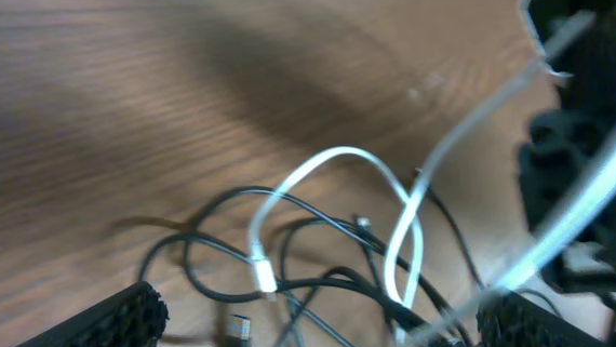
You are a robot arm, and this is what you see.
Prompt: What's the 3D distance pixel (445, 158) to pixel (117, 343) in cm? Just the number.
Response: 39.9

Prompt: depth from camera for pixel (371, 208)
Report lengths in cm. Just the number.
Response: 32.4

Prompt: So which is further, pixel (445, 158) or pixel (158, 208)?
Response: pixel (445, 158)

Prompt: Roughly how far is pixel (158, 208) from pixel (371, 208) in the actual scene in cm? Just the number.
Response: 18.2

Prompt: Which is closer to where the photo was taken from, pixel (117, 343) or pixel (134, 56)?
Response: pixel (117, 343)

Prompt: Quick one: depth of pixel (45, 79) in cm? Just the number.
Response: 22.5

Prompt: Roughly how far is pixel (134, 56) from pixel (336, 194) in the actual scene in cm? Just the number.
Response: 18.9

